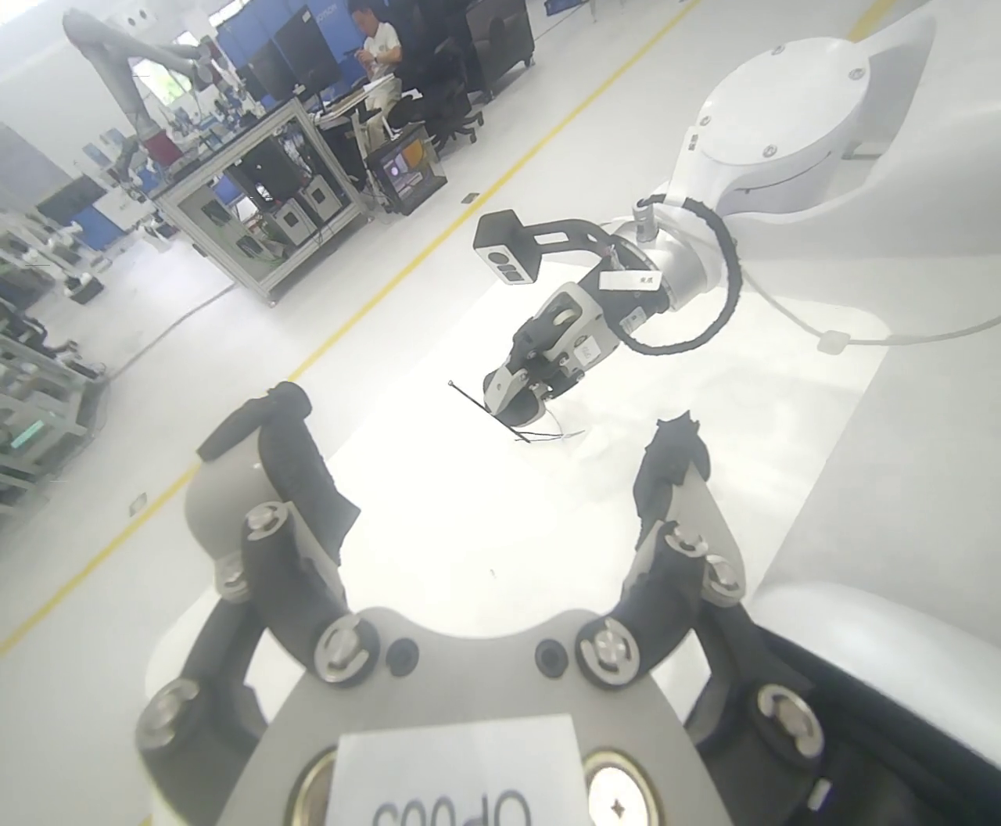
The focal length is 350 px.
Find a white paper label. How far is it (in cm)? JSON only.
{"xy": [498, 773], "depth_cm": 4.7}
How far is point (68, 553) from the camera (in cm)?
209.6
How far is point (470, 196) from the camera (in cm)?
258.0
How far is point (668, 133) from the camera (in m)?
2.003
